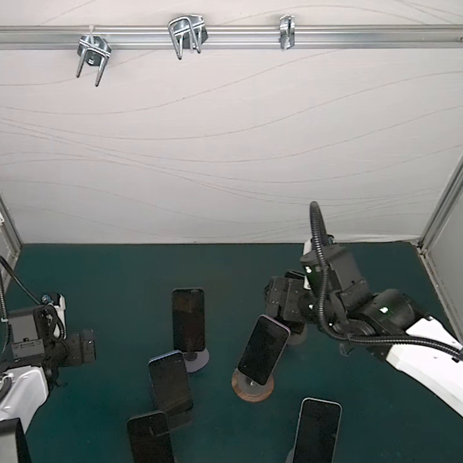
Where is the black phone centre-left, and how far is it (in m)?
(169, 378), 0.822 m
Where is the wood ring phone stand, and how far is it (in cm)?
(248, 390), 95.0 cm
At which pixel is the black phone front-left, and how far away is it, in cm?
(149, 436), 75.0 cm
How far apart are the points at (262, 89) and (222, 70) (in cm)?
9.4
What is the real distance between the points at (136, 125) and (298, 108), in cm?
36.9
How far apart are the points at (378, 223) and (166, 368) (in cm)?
77.3
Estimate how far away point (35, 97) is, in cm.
93.7
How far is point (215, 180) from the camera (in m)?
1.120
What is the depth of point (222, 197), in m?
1.166
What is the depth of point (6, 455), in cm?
44.5
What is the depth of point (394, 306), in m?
0.542
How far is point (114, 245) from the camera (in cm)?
123.6
